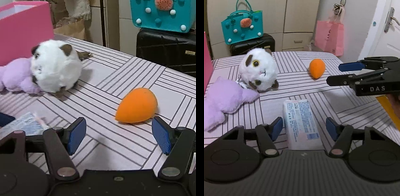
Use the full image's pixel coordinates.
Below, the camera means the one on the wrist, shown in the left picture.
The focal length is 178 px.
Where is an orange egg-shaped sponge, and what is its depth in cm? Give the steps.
Pixel: (136, 105)
Endpoints: (117, 108), (157, 102)
Size in the image = √((157 − 117)² + (108 − 102)²) = 40 px
Actual size ≈ 4.7 cm
Depth = focal length × actual size ÷ size in the image = 178 × 4.7 ÷ 40 = 20.9 cm
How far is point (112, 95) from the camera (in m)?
0.257
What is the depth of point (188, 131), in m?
0.096
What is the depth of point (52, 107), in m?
0.234
